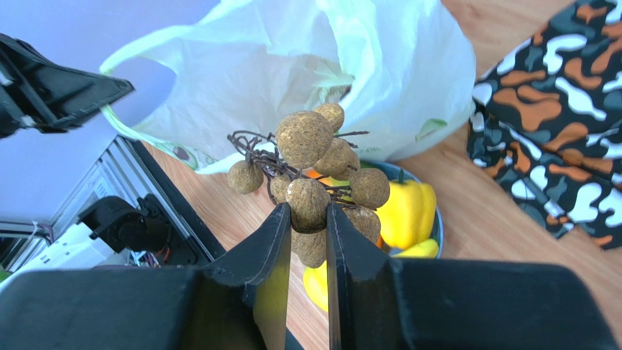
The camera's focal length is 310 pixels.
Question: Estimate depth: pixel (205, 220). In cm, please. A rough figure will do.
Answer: 60 cm.

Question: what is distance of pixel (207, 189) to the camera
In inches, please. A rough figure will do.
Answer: 24 in.

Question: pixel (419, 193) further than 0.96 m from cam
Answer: No.

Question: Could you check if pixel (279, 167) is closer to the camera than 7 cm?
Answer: No.

